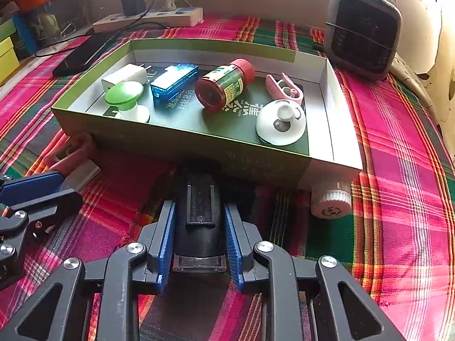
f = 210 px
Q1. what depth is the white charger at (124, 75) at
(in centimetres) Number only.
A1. 19.9

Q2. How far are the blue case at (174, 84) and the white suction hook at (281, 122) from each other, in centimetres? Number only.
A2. 10.5

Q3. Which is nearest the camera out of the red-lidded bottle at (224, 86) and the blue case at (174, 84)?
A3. red-lidded bottle

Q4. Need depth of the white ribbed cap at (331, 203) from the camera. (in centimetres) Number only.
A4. 10.4

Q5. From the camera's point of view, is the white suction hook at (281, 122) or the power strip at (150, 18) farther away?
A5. power strip

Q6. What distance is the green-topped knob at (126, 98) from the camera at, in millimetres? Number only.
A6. 155

